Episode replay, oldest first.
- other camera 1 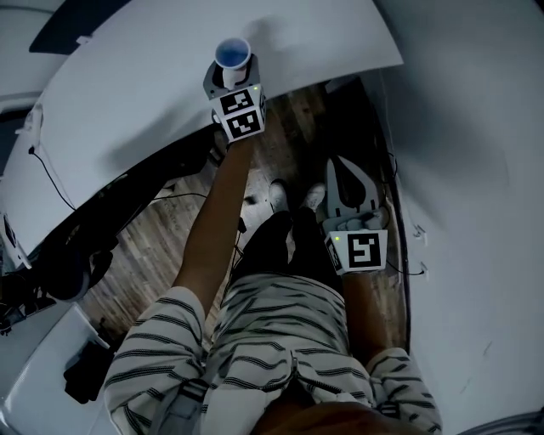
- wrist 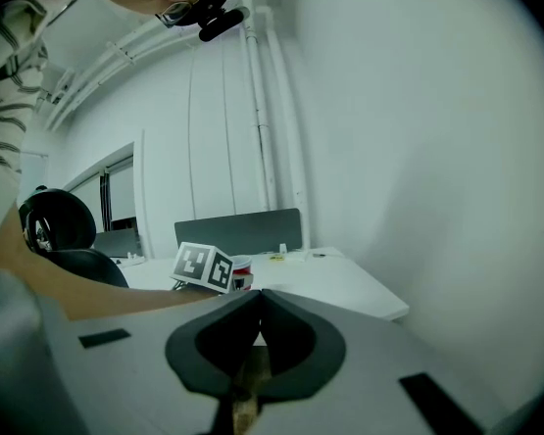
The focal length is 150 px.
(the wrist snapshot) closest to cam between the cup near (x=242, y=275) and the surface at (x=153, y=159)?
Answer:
The cup near (x=242, y=275)
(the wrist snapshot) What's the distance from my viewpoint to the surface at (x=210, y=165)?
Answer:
95.0 cm
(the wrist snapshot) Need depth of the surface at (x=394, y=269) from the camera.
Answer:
94.4 cm
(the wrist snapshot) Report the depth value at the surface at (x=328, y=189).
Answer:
93.5 cm
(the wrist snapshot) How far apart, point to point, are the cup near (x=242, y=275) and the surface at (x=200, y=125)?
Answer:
111.6 cm
